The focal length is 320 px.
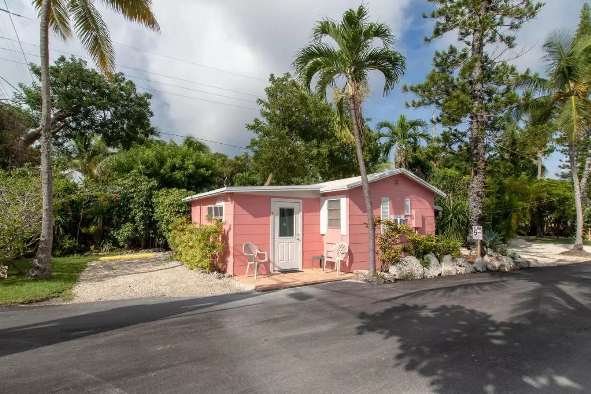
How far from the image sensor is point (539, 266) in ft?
37.7

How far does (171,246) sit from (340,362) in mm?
10466

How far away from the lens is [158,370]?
11.5ft

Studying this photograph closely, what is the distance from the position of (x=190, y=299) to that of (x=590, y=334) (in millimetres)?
7062

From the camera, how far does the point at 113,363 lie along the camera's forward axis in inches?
145

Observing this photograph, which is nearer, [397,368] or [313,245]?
[397,368]

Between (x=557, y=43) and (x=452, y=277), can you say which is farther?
(x=557, y=43)

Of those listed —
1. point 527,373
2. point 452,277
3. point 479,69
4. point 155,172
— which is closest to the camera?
point 527,373

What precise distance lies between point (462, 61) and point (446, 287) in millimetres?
9523

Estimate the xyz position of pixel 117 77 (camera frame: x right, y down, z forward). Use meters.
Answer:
(-11.88, -7.97, 21.92)

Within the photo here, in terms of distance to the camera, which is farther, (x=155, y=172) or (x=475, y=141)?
(x=155, y=172)

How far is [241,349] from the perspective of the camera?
13.3 ft

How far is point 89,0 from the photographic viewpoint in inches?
364

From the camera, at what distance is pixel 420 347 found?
3980 mm

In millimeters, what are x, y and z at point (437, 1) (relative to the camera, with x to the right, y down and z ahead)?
(5451, -7445, 12275)

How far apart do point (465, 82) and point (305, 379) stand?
509 inches

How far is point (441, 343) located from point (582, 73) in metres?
16.0

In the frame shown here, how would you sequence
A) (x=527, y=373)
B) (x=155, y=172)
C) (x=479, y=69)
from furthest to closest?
1. (x=155, y=172)
2. (x=479, y=69)
3. (x=527, y=373)

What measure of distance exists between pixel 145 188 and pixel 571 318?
14.7 metres

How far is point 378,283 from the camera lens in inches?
330

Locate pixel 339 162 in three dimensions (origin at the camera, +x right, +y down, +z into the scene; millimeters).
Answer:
(2643, -2006, 18974)

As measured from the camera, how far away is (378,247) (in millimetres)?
9720

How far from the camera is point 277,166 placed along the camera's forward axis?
1780 centimetres
